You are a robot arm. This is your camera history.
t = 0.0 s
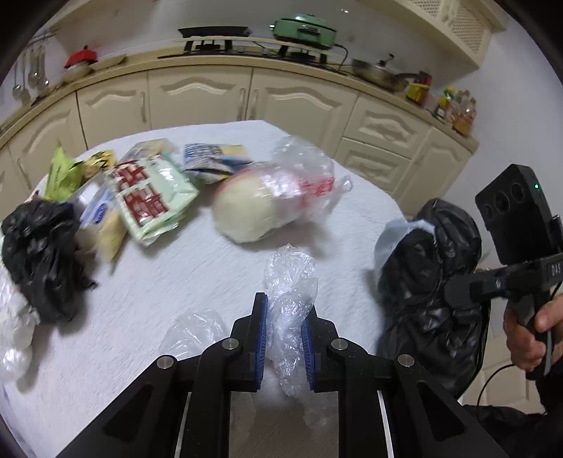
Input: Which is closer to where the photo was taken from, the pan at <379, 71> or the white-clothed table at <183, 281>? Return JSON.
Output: {"value": "white-clothed table"}
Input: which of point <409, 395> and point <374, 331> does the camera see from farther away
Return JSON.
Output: {"value": "point <374, 331>"}
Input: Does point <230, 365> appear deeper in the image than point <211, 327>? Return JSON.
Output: {"value": false}
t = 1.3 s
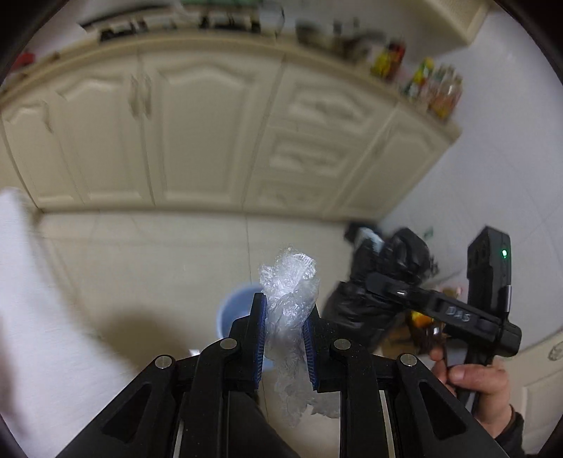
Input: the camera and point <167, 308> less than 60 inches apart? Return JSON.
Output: {"value": true}
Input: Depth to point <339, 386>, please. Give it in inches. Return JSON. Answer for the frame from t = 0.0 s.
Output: {"value_in": 2.4}
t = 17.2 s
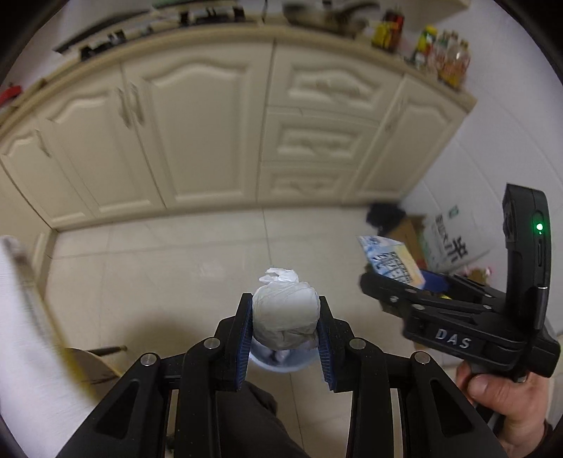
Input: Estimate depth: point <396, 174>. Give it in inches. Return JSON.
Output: {"value_in": 24.3}
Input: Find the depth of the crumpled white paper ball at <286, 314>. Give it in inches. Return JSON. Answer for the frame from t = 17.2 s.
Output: {"value_in": 3.8}
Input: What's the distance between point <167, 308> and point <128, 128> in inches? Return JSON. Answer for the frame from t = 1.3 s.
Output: {"value_in": 24.9}
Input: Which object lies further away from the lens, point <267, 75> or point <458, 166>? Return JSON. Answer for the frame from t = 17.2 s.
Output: {"value": "point <458, 166>"}
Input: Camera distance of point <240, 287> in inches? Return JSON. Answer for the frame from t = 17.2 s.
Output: {"value_in": 31.5}
